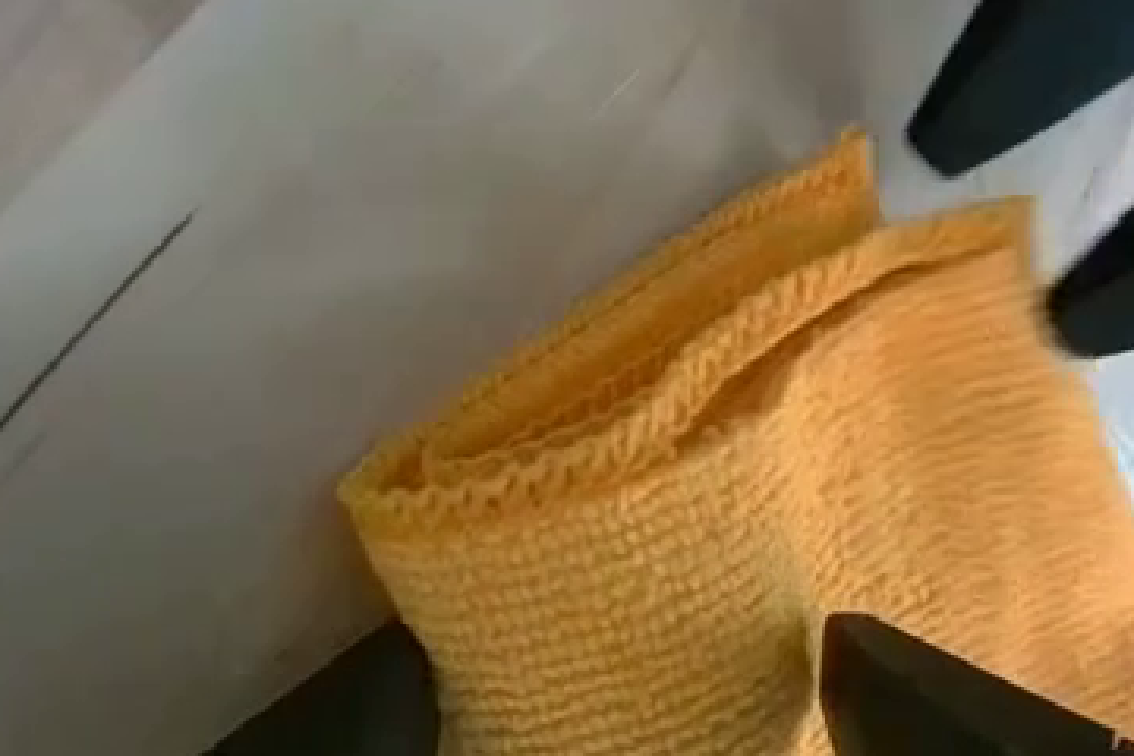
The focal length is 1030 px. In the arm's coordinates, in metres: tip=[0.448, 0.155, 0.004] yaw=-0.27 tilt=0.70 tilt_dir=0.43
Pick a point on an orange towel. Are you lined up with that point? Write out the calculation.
Orange towel: pixel (785, 442)
Where the gripper would land if lowered straight down: (665, 659)
Gap right in the image ≈ 0.010 m
Gap up in the image ≈ 0.023 m
Image right, in the arm's axes = (cos(yaw), sin(yaw)) = (cos(-0.27), sin(-0.27)) = (0.964, -0.267)
Image up, in the arm's axes = (-sin(yaw), cos(yaw)) = (0.267, 0.964)
Move = gap right × image right + gap up × image up = 0.010 × (0.964, -0.267) + 0.023 × (0.267, 0.964) = (0.016, 0.020) m
Goal = tip + move = (0.448, 0.155) + (0.016, 0.020) = (0.464, 0.175) m
Distance to move = √(0.016² + 0.020²) = 0.026 m
Lined up (within 0.02 m)? 0.026 ≥ 0.02, so no
